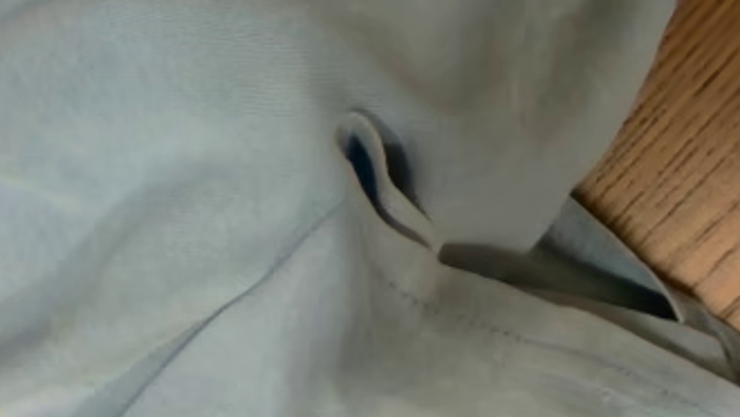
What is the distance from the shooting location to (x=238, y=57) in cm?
17.0

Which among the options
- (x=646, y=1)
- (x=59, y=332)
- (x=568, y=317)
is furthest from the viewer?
(x=59, y=332)

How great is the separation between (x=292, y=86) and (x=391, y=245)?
45mm

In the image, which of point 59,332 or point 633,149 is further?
point 59,332

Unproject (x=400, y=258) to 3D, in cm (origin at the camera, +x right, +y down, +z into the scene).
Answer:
(0.8, 1.3, 18.3)

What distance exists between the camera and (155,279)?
0.193 meters

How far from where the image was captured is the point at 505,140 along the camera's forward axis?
0.563ft

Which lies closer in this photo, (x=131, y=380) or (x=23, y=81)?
(x=23, y=81)

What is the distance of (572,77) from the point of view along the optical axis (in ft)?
0.547

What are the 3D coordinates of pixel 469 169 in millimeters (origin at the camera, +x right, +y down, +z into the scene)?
(24, -9, 174)

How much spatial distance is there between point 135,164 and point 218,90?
0.030 m

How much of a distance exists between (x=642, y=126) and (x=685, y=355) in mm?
61

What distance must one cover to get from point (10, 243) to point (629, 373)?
0.547 feet

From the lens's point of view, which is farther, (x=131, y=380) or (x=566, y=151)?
(x=131, y=380)

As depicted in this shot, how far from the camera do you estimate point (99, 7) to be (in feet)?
0.561

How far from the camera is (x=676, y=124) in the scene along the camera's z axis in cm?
17.1

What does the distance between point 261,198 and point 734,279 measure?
121mm

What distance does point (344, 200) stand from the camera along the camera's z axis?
178 mm

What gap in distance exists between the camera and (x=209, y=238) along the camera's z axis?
187mm

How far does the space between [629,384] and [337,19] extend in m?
0.117

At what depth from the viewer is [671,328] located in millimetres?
183

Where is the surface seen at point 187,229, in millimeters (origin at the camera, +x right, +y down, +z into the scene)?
(-47, 6, 187)

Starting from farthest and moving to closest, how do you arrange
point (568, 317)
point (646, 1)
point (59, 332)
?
point (59, 332) > point (568, 317) > point (646, 1)
